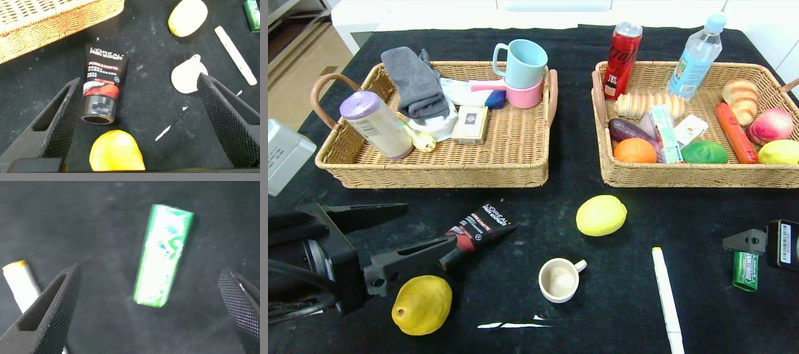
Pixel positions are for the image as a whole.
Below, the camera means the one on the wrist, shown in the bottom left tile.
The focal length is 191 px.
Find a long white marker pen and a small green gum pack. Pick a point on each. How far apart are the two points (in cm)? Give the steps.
Long white marker pen: at (23, 286), depth ≈ 17.9 cm
Small green gum pack: at (163, 254), depth ≈ 14.4 cm
Gap in the image plane ≈ 12.9 cm
Depth gap = 17.9 − 14.4 = 3.5 cm
Total distance = √(gap in the image plane² + depth gap²) = √(12.9² + 3.5²) = 13.4 cm
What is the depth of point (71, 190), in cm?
15.0
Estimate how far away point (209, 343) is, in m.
0.20
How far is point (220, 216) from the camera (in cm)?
14.6
